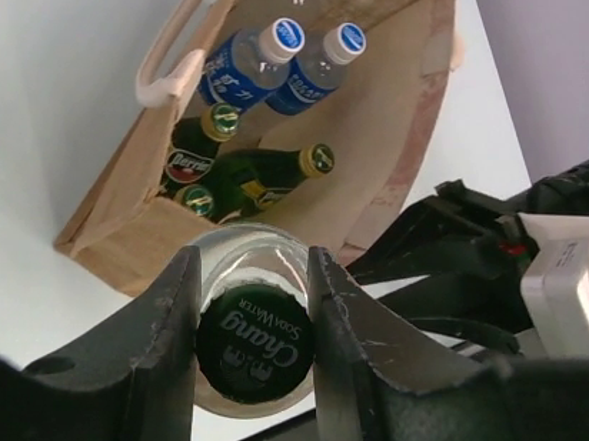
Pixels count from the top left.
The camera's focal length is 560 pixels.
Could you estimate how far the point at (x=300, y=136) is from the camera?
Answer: Maybe 23.3 inches.
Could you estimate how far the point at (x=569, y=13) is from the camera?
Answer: Maybe 34.1 inches.
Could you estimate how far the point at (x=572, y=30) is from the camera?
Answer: Maybe 34.2 inches.
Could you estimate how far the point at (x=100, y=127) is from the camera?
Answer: Maybe 21.7 inches.
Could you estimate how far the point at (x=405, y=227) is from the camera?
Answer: Maybe 13.7 inches.
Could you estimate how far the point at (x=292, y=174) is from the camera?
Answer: Maybe 18.8 inches.
